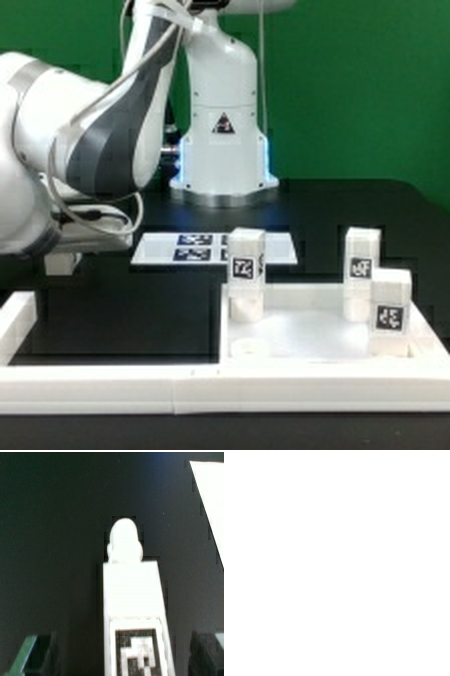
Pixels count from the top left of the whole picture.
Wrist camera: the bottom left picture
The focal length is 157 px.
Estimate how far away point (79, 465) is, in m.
0.17
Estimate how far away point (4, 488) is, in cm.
15.1
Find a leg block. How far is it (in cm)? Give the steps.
Pixel: (130, 602)
Endpoints: (103, 597), (163, 596)
Size in the image = √((163 - 103)² + (597 - 596)²) = 60 px
Real size ≈ 3.0 cm
Distance from the camera = focal length · real size / size in the image = 157 · 3.0 / 60 = 7.8 cm
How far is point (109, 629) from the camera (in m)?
0.07
